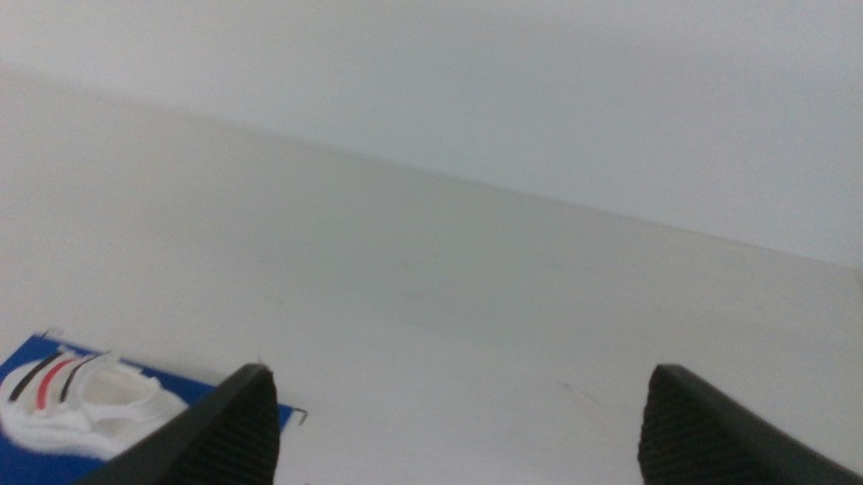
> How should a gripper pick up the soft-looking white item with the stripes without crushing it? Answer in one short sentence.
Close the jaws gently on its side and lift it slowly.
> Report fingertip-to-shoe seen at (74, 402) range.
Looks like 31.9 cm.
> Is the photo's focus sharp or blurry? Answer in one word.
Blurry
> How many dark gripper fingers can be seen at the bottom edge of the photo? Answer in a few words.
Two gripper fingers.
